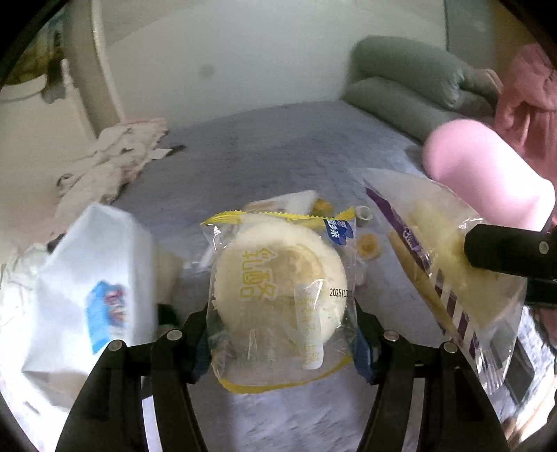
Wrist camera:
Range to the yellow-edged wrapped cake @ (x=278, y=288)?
8.6 cm
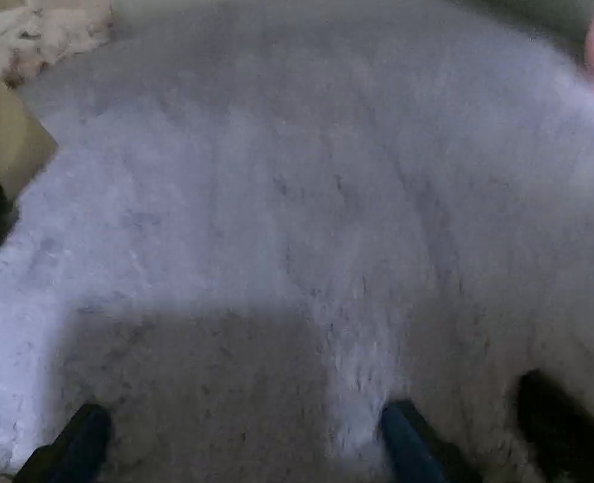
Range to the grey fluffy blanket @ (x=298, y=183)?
15.9 cm
